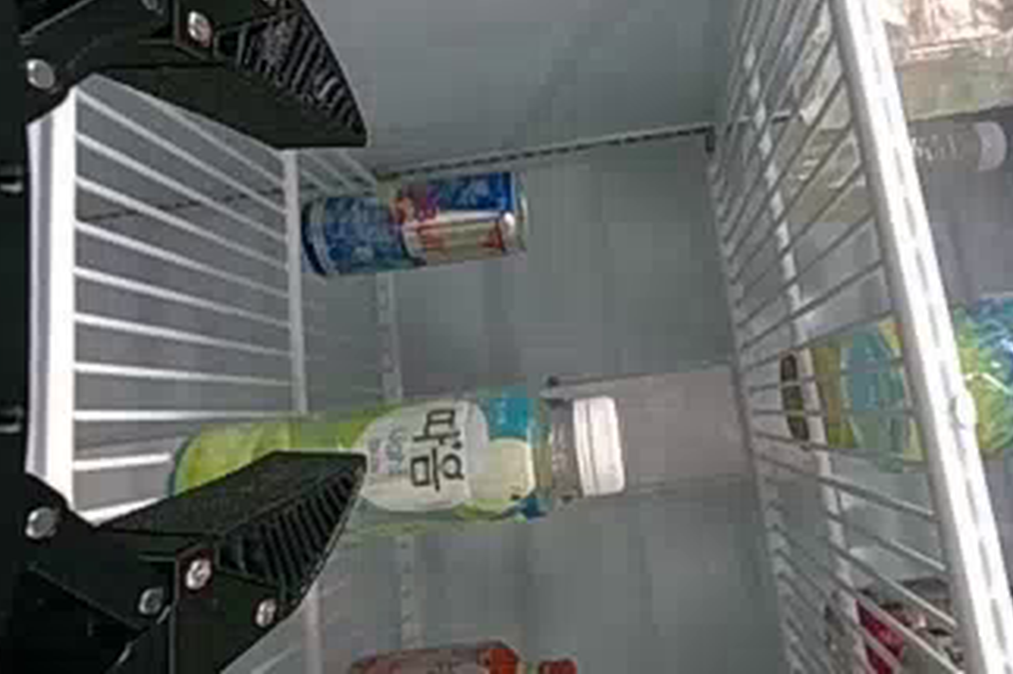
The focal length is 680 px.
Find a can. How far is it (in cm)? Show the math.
Location: (450, 221)
Edge pixels: (302, 240), (526, 210)
Size in the image = √((526 - 302)² + (240 - 210)²) = 226 px
Physical size ≈ 13.5 cm
Depth = focal length · physical size / size in the image = 680 · 13.5 / 226 = 40.6 cm
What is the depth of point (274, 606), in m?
0.139
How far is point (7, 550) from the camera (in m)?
0.089
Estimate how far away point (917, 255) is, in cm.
20.7
